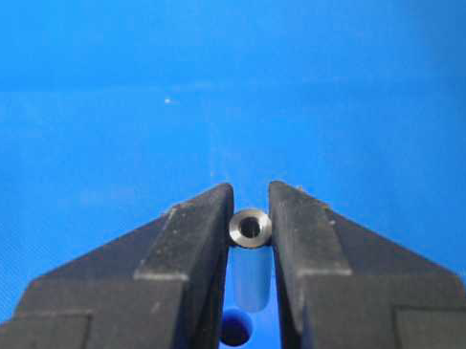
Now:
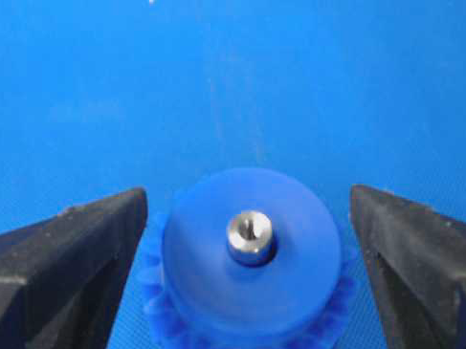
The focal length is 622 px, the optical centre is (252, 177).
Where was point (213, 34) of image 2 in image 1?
[217, 134]
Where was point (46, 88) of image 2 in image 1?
[75, 176]
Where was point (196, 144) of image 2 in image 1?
hidden
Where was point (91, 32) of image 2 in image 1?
[115, 128]
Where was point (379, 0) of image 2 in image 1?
[359, 109]
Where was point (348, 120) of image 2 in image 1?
hidden
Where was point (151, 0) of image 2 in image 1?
[167, 101]
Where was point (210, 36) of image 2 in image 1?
[213, 136]
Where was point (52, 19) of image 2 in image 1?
[83, 114]
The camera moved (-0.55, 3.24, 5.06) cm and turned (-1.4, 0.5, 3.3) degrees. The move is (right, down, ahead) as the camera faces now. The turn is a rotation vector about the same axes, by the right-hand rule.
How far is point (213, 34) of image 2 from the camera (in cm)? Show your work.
Same point in image 1: (217, 134)
Lens distortion: small
Without the rotation = (217, 134) rotated by (1.4, -0.5, -3.3) degrees = (209, 121)
Disparity in y = 121 - 34 = 87 px
Pixels from centre = 121 - 177 = -56 px
Depth = (focal length * move down - pixels from centre * move ahead) / disparity = (622 * 3.24 - (-56) * 5.06) / 87 = (2015.28 - (-283.36)) / 87 = 2298.64 / 87 = 26.4 cm
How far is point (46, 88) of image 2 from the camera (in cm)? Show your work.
Same point in image 1: (75, 176)
Lens distortion: small
Without the rotation = (75, 176) rotated by (1.4, -0.5, -3.3) degrees = (69, 171)
Disparity in y = 171 - 88 = 83 px
Pixels from centre = 171 - 177 = -6 px
Depth = (focal length * move down - pixels from centre * move ahead) / disparity = (622 * 3.24 - (-6) * 5.06) / 83 = (2015.28 - (-30.36)) / 83 = 2045.64 / 83 = 24.6 cm
